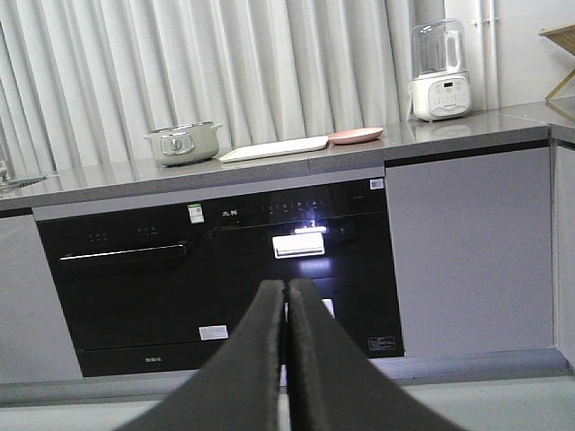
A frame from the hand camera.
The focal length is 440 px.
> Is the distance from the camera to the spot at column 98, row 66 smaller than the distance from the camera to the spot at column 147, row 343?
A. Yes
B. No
B
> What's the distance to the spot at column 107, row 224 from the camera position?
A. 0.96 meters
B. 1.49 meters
B
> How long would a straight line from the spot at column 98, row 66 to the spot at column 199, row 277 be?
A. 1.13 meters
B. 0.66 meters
A
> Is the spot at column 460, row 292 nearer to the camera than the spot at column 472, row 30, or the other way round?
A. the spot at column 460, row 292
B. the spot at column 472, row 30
A
